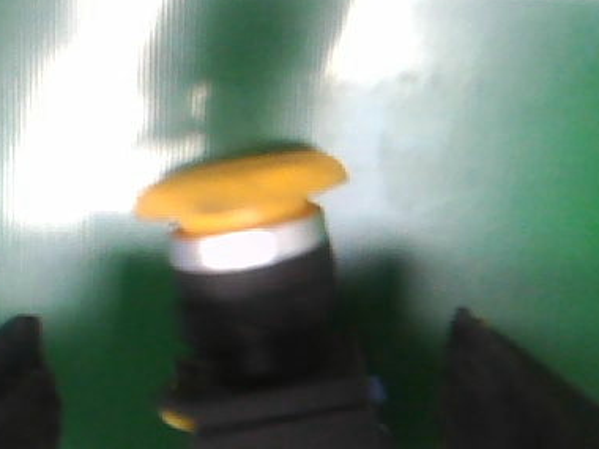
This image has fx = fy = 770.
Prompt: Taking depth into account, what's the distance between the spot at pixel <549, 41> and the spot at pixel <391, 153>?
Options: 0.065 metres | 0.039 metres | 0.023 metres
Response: 0.039 metres

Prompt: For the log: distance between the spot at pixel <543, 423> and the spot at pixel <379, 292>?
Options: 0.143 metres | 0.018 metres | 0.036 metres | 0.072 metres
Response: 0.072 metres

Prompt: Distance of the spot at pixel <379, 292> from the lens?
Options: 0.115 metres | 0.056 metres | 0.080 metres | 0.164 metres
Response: 0.164 metres

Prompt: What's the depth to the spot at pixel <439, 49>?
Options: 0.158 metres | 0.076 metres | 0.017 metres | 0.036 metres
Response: 0.158 metres

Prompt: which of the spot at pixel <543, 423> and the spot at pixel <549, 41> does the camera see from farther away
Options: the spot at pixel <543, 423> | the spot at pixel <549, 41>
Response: the spot at pixel <549, 41>

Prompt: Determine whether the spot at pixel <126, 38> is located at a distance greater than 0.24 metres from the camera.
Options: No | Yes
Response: No

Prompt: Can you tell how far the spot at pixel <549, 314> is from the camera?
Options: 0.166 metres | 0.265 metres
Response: 0.166 metres

